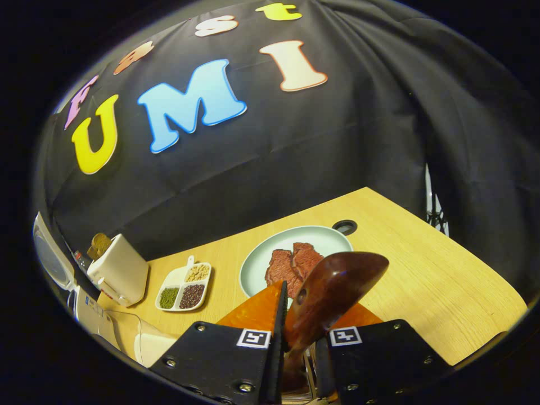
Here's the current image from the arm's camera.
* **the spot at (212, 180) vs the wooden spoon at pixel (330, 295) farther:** The spot at (212, 180).
